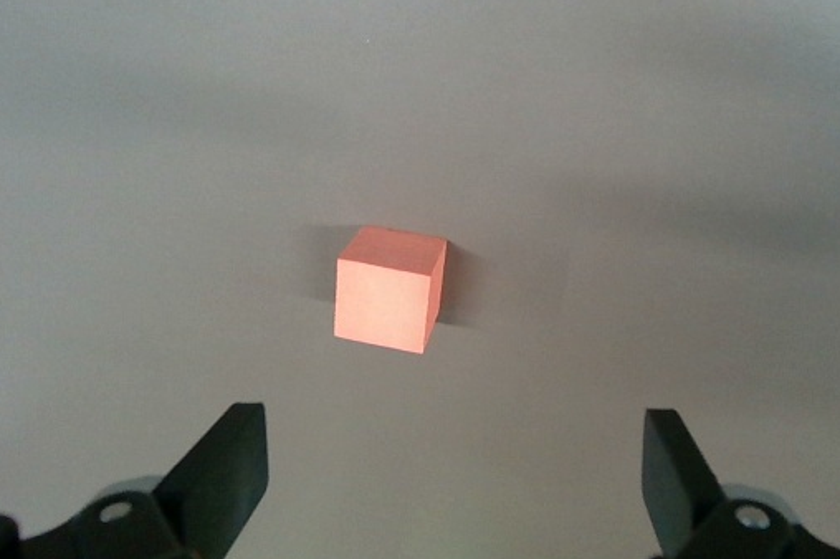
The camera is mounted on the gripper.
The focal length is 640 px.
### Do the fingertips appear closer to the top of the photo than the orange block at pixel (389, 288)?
No.

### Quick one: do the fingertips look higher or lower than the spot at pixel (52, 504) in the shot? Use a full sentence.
The fingertips are higher in the shot.

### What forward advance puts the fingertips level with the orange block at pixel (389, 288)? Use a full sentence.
Moving straight along its axis, the tool tip reaches the level of the orange block at pixel (389, 288) after 0.252 m.

